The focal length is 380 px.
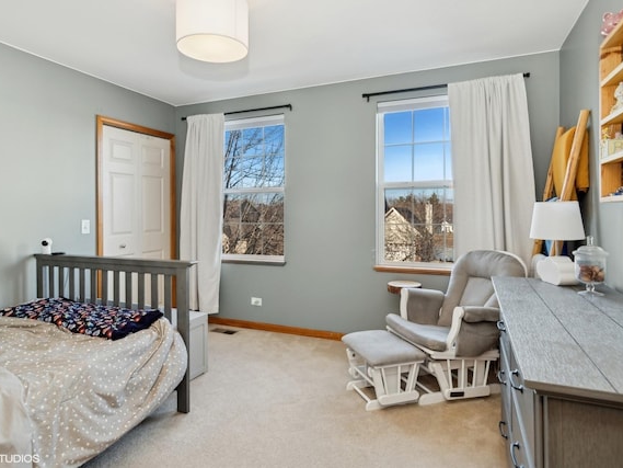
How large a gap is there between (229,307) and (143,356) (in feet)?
6.88

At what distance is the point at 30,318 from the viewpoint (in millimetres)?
2301

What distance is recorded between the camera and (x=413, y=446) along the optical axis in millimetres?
1968

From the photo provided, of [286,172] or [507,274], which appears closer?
[507,274]

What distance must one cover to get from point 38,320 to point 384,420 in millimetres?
2156

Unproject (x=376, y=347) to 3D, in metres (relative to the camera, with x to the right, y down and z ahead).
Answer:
(0.41, 0.72, 2.44)

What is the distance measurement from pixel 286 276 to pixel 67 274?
76.2 inches

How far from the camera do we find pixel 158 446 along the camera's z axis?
1938mm

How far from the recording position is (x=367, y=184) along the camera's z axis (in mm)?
3557

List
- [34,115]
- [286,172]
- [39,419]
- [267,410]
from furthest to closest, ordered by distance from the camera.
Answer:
[286,172] > [34,115] > [267,410] > [39,419]

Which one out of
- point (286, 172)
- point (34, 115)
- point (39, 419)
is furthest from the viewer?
point (286, 172)

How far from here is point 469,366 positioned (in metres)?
2.50

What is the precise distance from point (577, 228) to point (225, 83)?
3.09 metres

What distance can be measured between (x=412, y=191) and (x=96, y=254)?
2.95 m

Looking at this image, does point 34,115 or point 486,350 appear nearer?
point 486,350

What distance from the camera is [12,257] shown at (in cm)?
278

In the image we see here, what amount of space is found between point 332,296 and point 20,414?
264cm

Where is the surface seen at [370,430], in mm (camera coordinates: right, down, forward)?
(325, 1081, 2110)

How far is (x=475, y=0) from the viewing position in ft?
7.60

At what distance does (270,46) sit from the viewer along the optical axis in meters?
2.85

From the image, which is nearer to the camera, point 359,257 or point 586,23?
point 586,23

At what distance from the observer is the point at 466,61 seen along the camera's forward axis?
10.5 ft

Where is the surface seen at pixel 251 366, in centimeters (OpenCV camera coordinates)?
(-48, 105, 299)
